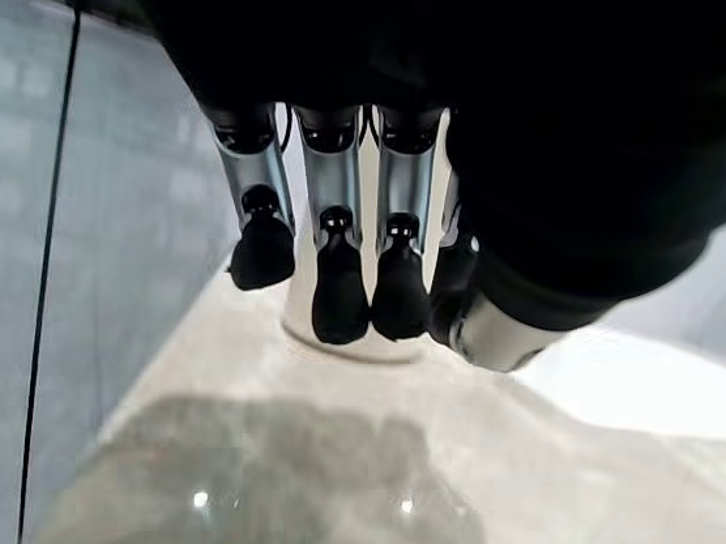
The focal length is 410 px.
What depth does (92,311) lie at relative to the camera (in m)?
0.486

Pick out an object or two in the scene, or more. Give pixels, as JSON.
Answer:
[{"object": "cup", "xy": [366, 350]}]

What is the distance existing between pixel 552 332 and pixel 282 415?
111 millimetres

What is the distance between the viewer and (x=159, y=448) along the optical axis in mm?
128

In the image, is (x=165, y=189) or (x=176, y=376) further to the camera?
(x=165, y=189)

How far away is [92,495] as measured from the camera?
108 millimetres

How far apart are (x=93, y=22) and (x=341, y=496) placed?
0.531 m

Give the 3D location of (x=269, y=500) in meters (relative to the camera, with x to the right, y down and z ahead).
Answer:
(-0.027, 0.067, 0.119)

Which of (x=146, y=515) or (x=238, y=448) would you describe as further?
(x=238, y=448)

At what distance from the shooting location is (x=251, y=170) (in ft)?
0.404

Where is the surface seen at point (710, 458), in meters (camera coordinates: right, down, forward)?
(0.174, 0.094, 0.198)

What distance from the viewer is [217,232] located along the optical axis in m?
0.499

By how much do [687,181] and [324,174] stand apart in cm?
10.0

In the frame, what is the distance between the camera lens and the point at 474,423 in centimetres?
18.0

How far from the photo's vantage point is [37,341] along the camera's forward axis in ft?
1.575

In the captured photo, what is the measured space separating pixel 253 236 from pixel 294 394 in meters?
0.079

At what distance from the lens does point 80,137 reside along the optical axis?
45.6 centimetres
